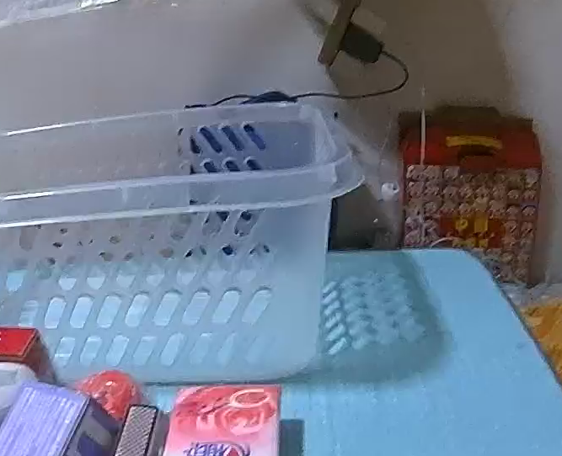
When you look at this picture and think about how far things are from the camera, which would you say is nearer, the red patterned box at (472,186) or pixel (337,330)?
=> pixel (337,330)
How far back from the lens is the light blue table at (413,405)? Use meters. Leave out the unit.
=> 0.328
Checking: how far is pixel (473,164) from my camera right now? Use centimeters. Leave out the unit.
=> 106.9
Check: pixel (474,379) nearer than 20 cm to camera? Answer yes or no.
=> No
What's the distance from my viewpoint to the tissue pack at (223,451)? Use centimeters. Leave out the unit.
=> 25.7
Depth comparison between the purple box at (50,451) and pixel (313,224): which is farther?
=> pixel (313,224)
